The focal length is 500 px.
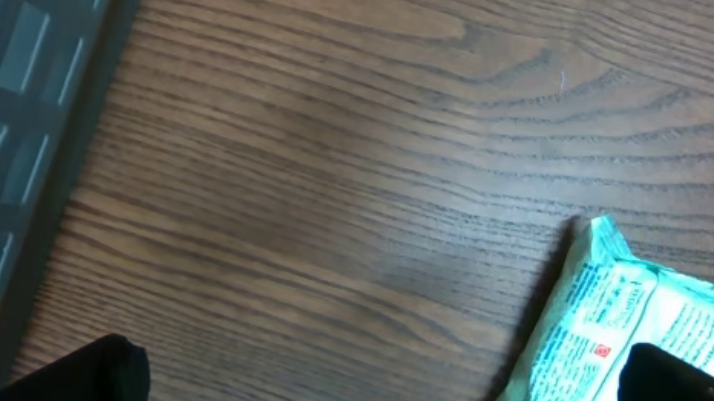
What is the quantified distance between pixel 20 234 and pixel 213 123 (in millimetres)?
83

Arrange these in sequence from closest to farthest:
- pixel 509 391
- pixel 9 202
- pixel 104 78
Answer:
pixel 9 202, pixel 509 391, pixel 104 78

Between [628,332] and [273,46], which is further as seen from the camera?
[273,46]

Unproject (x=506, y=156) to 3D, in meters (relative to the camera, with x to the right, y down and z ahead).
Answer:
(0.065, -0.019, 0.213)

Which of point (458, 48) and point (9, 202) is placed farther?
point (458, 48)

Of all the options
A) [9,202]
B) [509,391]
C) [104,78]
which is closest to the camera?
[9,202]

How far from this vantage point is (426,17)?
0.714 feet

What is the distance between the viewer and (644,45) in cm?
21.1

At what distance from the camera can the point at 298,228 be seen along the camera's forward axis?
0.22m

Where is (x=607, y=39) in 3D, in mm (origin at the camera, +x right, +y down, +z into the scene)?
(111, -71, 212)

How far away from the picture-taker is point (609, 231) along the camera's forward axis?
18.8 centimetres

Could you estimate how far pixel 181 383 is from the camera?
0.715ft

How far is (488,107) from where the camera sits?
0.21 meters

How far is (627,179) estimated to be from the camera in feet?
0.69

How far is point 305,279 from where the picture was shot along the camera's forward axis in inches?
8.51

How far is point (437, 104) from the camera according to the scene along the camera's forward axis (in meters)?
0.22

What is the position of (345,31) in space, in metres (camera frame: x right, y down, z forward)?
(-0.005, -0.075, 0.219)

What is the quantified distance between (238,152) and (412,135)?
77mm

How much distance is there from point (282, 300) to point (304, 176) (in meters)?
0.05

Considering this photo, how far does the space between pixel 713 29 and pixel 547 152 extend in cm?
9.3

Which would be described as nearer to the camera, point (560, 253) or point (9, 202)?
point (9, 202)

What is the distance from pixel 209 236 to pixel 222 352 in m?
0.05

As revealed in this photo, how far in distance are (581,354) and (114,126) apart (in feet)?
0.71
